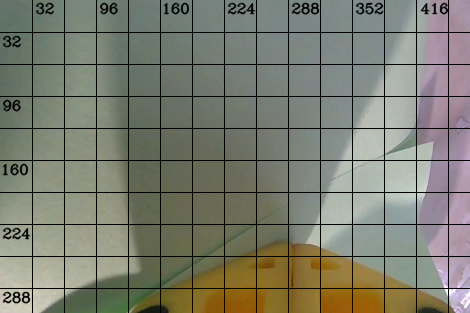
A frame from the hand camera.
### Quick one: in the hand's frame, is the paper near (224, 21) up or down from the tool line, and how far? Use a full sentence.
Relative to where the jaws point in the wrist view, the paper near (224, 21) is 5.7 centimetres up.

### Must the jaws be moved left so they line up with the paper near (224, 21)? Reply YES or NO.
YES

